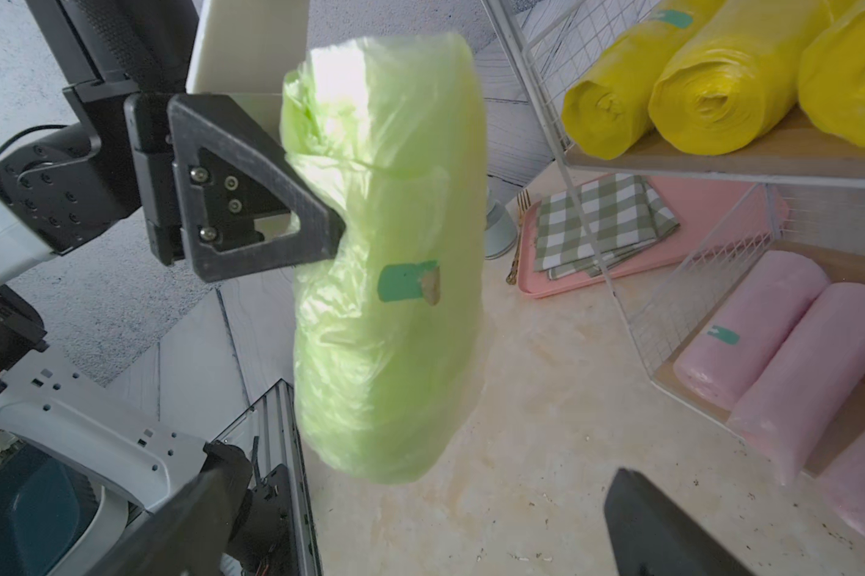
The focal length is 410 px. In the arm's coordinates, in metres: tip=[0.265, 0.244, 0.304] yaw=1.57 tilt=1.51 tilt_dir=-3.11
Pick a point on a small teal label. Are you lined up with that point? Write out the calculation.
Small teal label: at (674, 17)
Where the gripper would land, going straight down: below the picture
Offset right in the picture ~ 0.155 m
Offset up in the picture ~ 0.189 m
Picture right, in the arm's axes = (cos(yaw), sin(yaw)) = (cos(1.57), sin(1.57)) = (0.001, 1.000)
Picture up, in the arm's axes = (-sin(yaw), cos(yaw)) = (-1.000, 0.001)
Move = offset right * picture right + offset up * picture up = 0.155 * (0.001, 1.000) + 0.189 * (-1.000, 0.001) = (-0.189, 0.155) m
Goal = tip + move = (0.265, 0.244) + (-0.189, 0.155) = (0.076, 0.399) m
Length of the move = sqrt((-0.189)**2 + 0.155**2) = 0.244 m
Lined up (within 0.02 m)? 0.244 >= 0.02, so no
